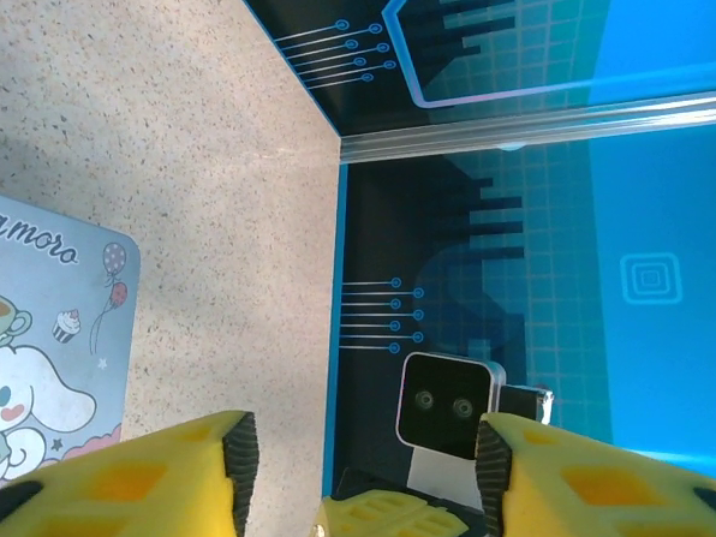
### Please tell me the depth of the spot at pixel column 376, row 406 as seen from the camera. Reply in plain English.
The spot at pixel column 376, row 406 sits about 766 mm away.

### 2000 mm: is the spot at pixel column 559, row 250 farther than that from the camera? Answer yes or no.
no

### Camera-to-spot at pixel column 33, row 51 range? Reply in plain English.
Estimated at 287 mm.

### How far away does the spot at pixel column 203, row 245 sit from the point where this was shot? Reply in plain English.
Its depth is about 444 mm.

